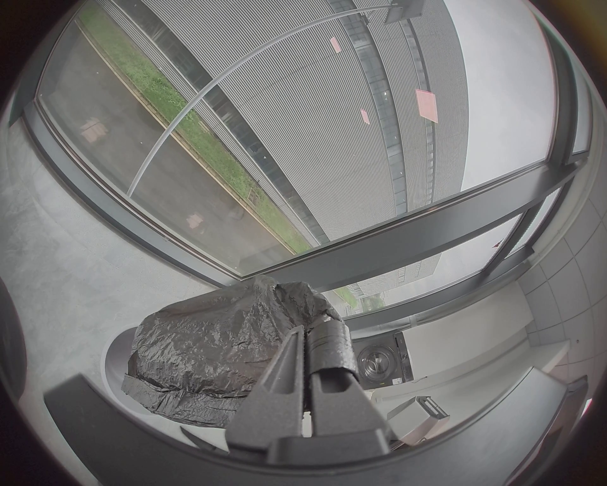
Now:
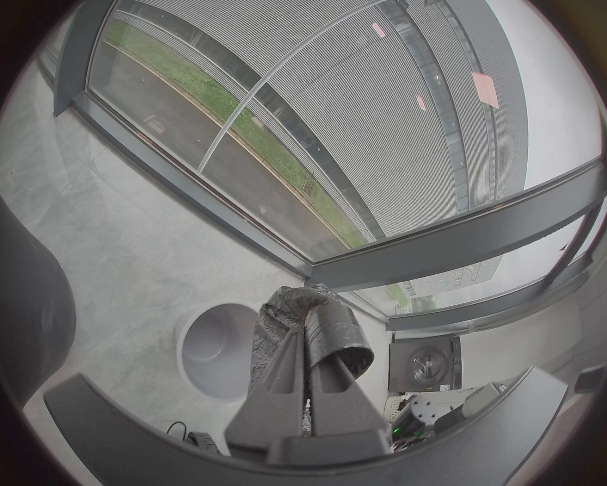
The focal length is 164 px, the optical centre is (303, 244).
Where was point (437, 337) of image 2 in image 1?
[381, 334]
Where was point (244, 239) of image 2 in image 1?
[166, 258]
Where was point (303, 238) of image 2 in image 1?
[227, 254]
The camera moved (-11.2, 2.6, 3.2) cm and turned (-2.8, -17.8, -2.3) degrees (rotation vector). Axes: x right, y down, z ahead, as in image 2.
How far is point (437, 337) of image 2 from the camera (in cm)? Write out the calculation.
Same point in image 1: (381, 334)
Lens distortion: too large to triangulate
Depth ≈ 144.0 cm
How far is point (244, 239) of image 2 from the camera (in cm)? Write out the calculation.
Same point in image 1: (166, 258)
Lens distortion: too large to triangulate
Depth ≈ 61.8 cm
